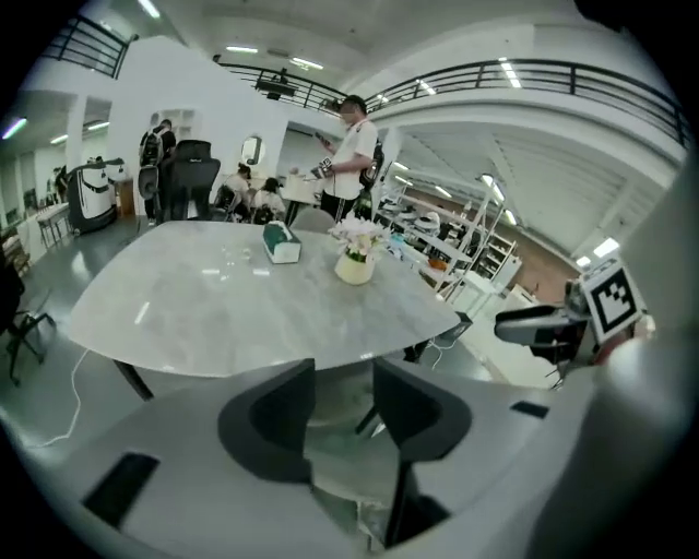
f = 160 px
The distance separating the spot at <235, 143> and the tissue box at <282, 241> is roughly 3.47 m.
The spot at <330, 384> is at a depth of 0.49 m.
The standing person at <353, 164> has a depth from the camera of 1.13 m.
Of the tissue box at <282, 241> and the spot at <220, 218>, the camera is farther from the spot at <220, 218>.
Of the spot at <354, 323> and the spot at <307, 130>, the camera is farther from the spot at <307, 130>.
